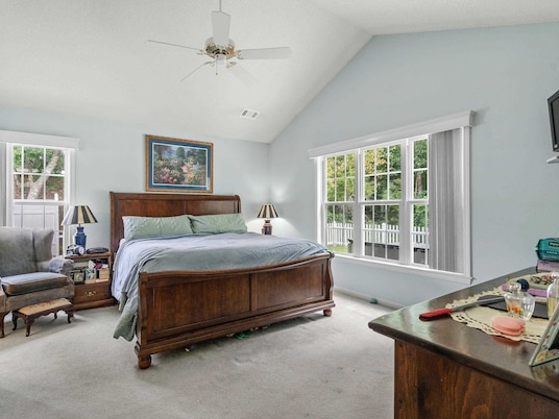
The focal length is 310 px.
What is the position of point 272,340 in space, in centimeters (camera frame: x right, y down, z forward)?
(-7, 126, 302)

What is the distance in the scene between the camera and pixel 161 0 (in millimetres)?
3028

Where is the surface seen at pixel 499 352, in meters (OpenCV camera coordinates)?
(0.63, 0.41, 0.93)

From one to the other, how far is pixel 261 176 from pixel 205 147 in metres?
1.23

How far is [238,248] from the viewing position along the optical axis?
3.10 m

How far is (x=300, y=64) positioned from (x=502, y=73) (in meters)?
2.32

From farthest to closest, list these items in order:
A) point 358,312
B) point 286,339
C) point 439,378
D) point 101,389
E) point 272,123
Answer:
point 272,123 → point 358,312 → point 286,339 → point 101,389 → point 439,378

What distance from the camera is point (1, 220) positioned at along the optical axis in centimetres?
375

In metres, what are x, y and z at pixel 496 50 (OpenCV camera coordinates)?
(2.10, -1.54, 3.10)

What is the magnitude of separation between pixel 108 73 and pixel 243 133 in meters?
2.40

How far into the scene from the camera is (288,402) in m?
2.06

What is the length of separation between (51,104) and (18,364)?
10.5 feet

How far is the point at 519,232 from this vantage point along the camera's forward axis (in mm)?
3018

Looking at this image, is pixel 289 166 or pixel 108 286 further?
pixel 289 166

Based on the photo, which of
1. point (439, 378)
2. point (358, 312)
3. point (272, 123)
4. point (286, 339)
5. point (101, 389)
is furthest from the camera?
point (272, 123)

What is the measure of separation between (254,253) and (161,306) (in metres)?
1.00

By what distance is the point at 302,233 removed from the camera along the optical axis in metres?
5.42

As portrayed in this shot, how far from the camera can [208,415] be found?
1919 mm

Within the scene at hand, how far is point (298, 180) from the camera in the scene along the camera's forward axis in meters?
5.49

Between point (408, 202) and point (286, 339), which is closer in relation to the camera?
point (286, 339)

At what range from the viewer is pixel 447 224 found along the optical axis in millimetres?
3508

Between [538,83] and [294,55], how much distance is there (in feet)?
8.57

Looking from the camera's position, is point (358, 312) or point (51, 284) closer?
point (51, 284)
